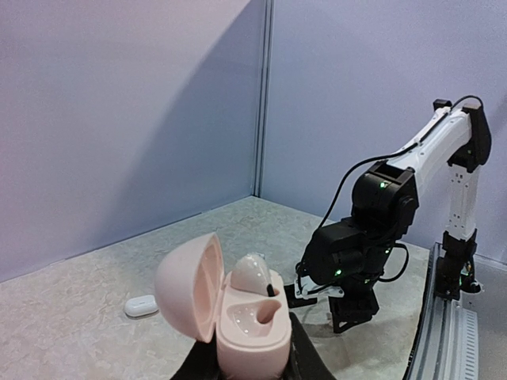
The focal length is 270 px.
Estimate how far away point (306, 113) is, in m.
0.95
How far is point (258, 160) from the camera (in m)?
1.11
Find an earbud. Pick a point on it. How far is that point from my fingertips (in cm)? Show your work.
Where the fingertips would meet: at (252, 325), depth ≈ 9.3 cm
Earbud: at (250, 276), depth ≈ 8.3 cm
Ahead = object depth - fingertip depth = 8.3 - 9.3 = -1.0 cm
Right of the fingertips ≈ -0.1 cm
Down from the fingertips ≈ -2.4 cm
Total distance = √(ahead² + right² + down²) = √((-1.0)² + (-0.1)² + (-2.4)²) = 2.6 cm
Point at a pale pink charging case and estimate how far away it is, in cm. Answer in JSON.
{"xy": [198, 301], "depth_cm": 6.7}
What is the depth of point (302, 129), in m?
0.97
